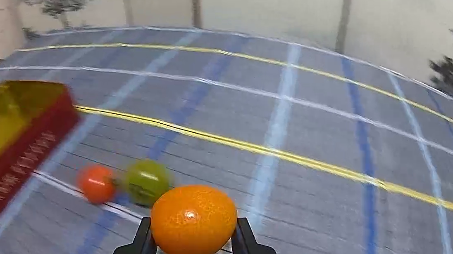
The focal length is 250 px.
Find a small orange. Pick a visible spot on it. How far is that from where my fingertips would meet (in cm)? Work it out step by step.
Where the fingertips would meet: pixel (194, 229), depth ≈ 12.9 cm
Small orange: pixel (194, 219), depth ≈ 9.9 cm
Ahead = object depth - fingertip depth = 9.9 - 12.9 = -3.0 cm
Right of the fingertips ≈ -0.1 cm
Down from the fingertips ≈ -1.3 cm
Straight-line distance = √(ahead² + right² + down²) = √((-3.0)² + (-0.1)² + (-1.3)²) = 3.3 cm
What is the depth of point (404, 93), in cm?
31.9
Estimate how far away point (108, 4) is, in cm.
107.3
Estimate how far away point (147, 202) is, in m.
0.190
